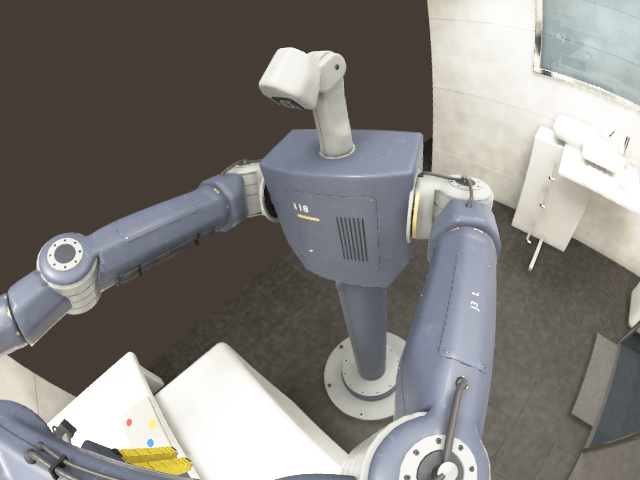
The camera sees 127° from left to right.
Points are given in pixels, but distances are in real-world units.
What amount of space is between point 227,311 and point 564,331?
2.349 meters

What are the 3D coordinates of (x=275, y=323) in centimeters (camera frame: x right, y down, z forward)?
(-29.7, 55.7, 185.8)

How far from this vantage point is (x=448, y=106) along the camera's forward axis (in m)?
2.062

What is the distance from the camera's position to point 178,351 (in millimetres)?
1807

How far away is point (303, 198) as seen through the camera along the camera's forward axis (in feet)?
1.736

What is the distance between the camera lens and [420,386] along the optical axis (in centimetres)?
20.2

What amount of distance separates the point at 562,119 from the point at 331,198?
6.307 feet

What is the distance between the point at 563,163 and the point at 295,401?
2035 mm

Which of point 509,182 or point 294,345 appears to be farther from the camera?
point 509,182

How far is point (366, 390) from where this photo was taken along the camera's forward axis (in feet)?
4.307

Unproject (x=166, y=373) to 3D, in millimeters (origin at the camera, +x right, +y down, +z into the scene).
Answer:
(-1082, 941, 1688)

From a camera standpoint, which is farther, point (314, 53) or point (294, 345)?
point (294, 345)

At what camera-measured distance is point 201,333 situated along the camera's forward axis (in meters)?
1.891

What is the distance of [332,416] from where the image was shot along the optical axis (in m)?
1.364

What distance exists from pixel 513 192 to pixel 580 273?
89.5 cm

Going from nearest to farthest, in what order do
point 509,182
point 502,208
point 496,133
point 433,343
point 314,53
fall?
point 433,343 → point 314,53 → point 496,133 → point 509,182 → point 502,208

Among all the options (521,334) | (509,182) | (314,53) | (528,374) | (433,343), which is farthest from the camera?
(509,182)

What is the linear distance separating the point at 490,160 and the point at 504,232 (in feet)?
2.013

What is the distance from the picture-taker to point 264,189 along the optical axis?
0.590 metres

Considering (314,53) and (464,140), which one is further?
(464,140)

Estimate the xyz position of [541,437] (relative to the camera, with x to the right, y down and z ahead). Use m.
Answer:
(1.188, 1.059, 0.962)

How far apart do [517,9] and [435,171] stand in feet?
5.604

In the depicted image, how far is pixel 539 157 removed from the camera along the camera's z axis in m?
1.510
